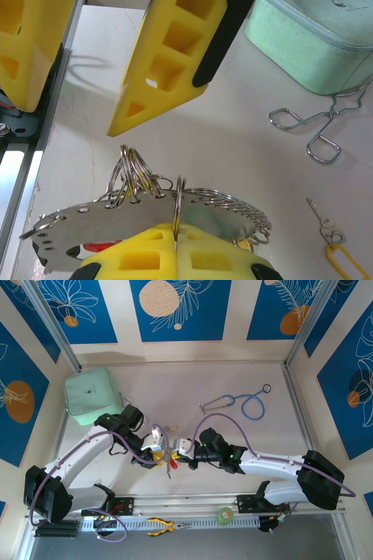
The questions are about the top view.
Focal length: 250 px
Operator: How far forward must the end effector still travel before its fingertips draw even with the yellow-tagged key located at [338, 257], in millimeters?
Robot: 96 mm forward.
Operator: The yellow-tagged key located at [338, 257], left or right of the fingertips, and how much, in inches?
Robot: 6.3 in right to line up with the yellow-tagged key located at [338, 257].
